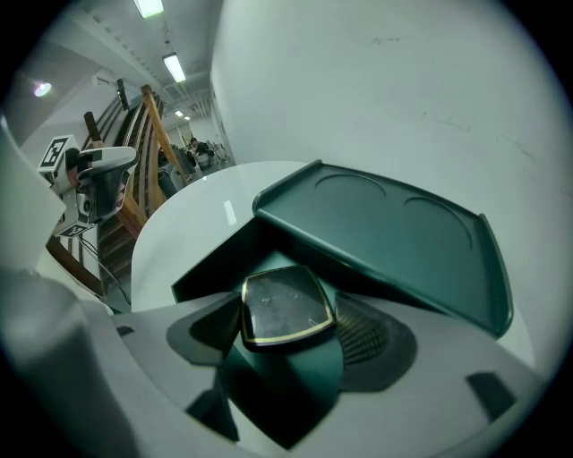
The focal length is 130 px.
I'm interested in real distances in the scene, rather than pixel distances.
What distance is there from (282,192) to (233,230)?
0.422 feet

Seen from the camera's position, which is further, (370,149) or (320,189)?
(370,149)

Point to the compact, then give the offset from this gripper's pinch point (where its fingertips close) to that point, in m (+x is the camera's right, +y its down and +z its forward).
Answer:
(285, 303), offset (0.006, 0.000, -0.019)

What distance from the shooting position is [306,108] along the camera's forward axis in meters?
0.364

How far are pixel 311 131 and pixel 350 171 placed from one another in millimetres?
342

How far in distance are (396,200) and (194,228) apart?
1.119 ft

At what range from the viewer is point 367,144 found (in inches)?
10.28

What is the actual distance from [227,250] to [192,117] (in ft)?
16.947

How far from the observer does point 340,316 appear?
0.249 feet

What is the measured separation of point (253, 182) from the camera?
366 millimetres

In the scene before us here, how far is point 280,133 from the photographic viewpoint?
1.924 feet

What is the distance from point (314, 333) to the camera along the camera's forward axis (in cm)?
7.2

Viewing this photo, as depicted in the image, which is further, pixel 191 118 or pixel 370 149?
pixel 191 118

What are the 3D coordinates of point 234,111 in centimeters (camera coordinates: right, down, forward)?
(-56.1, -125.3, 113.4)

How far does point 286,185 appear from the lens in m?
0.156

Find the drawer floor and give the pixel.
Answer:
(291, 395)

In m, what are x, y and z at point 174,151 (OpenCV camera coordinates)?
(-2.375, -1.612, 2.145)

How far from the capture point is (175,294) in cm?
9.1
